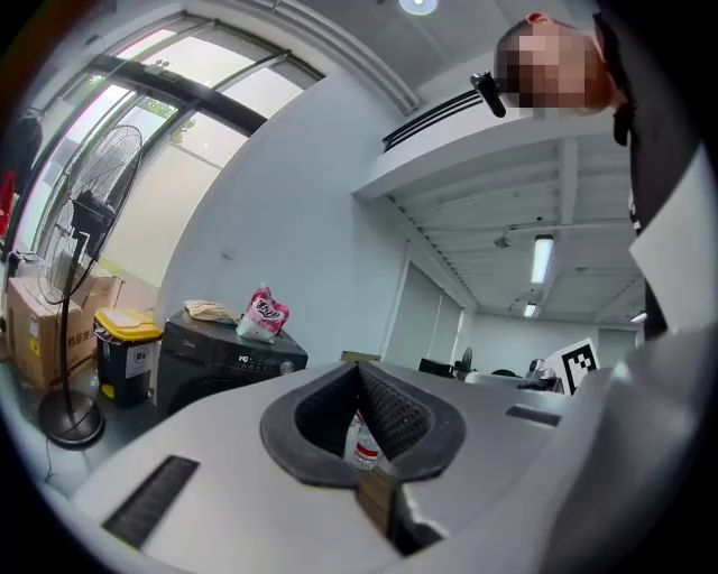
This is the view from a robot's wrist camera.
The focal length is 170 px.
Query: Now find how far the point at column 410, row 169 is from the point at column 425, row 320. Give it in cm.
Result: approx. 272.6 cm
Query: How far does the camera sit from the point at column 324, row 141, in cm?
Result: approx. 151.9 cm
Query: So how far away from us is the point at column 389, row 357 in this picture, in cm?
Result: approx. 249.2 cm
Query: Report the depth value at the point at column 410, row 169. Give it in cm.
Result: approx. 126.4 cm
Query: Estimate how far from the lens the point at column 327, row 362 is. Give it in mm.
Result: approx. 1656 mm
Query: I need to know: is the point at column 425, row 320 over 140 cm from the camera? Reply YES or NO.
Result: YES
